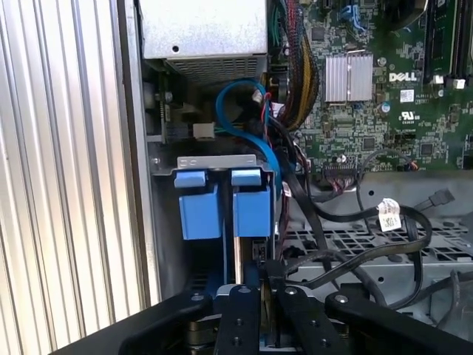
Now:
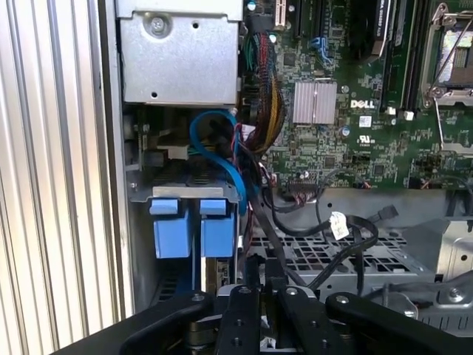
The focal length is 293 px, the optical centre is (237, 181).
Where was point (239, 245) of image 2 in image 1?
[275, 232]
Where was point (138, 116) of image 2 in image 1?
[159, 83]
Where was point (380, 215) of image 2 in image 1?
[432, 201]
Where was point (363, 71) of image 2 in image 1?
[402, 40]
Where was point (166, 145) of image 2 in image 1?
[191, 122]
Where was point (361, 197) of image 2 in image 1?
[408, 181]
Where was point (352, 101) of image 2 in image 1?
[391, 74]
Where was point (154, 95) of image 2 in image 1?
[175, 49]
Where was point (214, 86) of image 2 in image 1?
[241, 34]
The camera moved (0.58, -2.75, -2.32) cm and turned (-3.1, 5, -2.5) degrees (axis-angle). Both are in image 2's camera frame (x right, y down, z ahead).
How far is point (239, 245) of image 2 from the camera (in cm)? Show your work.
In image 1: (275, 232)
Lens distortion: small
With the camera's turn undone = (275, 232) rotated by (3.1, -5, 2.5) degrees = (247, 217)
Disparity in y = 217 - 245 = -28 px
Pixels from centre = 217 - 181 = 36 px
Depth = (focal length × move down - pixels from centre × move ahead) / disparity = (293 × (-2.75) - 36 × (-2.32)) / (-28) = (-805.75 - (-83.52)) / (-28) = -722.23 / (-28) = 25.8 cm
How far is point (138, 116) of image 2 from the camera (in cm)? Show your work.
In image 1: (159, 83)
Lens distortion: small
With the camera's turn undone = (159, 83) rotated by (3.1, -5, 2.5) degrees = (134, 58)
Disparity in y = 58 - 116 = -58 px
Pixels from centre = 58 - 181 = -123 px
Depth = (focal length × move down - pixels from centre × move ahead) / disparity = (293 × (-2.75) - (-123) × (-2.32)) / (-58) = (-805.75 - 285.36) / (-58) = -1091.11 / (-58) = 18.8 cm
